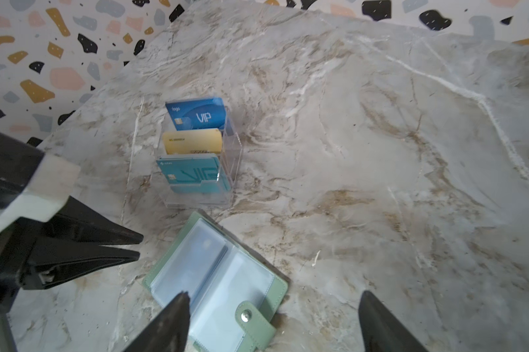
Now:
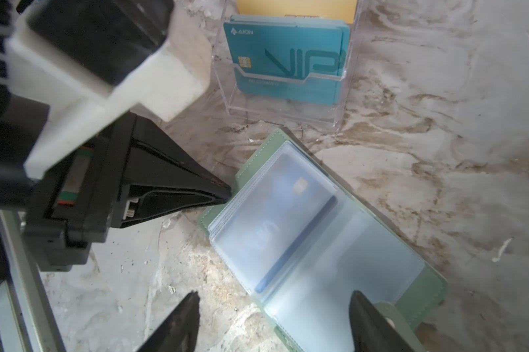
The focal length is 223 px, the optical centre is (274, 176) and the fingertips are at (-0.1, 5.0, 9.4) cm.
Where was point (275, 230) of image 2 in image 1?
[191, 275]
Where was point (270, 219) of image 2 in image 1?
[188, 269]
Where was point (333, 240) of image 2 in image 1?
[225, 273]
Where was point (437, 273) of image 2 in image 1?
[280, 280]
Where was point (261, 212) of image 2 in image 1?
[183, 265]
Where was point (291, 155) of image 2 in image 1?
[201, 226]
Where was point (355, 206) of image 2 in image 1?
[236, 250]
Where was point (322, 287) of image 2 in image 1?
[221, 305]
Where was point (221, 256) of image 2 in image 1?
[158, 301]
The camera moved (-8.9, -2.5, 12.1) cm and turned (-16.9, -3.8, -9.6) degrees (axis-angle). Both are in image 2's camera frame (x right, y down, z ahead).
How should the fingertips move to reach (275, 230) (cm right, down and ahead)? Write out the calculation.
Match in image 1: (191, 275)
Lens distortion: small
Without the rotation = (191, 275) rotated by (16.9, 3.8, 9.6) degrees = (204, 190)
Parallax in x = 204 - 275 = -71 px
Pixels from centre = 204 - 274 = -70 px
Depth = (focal length × move right - pixels from centre × move ahead) / parallax = (223 × (-8.9) - (-70) × 12.1) / (-71) = (-1984.7 - (-847)) / (-71) = -1137.7 / (-71) = 16.0 cm
Right of the camera ≈ 0.1 cm
Down from the camera ≈ 3.6 cm
From the fingertips = (right, down, depth) - fingertips = (0.1, 3.6, 16.0) - (-0.1, 5.0, 9.4) = (0.2, -1.4, 6.6) cm
Between the fingers? no
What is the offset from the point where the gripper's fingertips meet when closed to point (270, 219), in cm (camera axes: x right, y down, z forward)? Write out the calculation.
Match in image 1: (188, 269)
Lens distortion: small
Without the rotation = (188, 269) rotated by (16.9, 3.8, 9.6) degrees = (202, 185)
Parallax in x = 202 - 270 = -68 px
Pixels from centre = 202 - 274 = -72 px
Depth = (focal length × move right - pixels from centre × move ahead) / parallax = (223 × (-8.9) - (-72) × 12.1) / (-68) = (-1984.7 - (-871.2)) / (-68) = -1113.5 / (-68) = 16.4 cm
Right of the camera = (x - centre x) × depth / focal length = (270 - 274) × 16.4 / 223 = -0.3 cm
Down from the camera = (y - centre y) × depth / focal length = (219 - 176) × 16.4 / 223 = 3.2 cm
From the fingertips = (right, down, depth) - fingertips = (-0.3, 3.2, 16.4) - (-0.1, 5.0, 9.4) = (-0.2, -1.8, 7.0) cm
Between the fingers? no
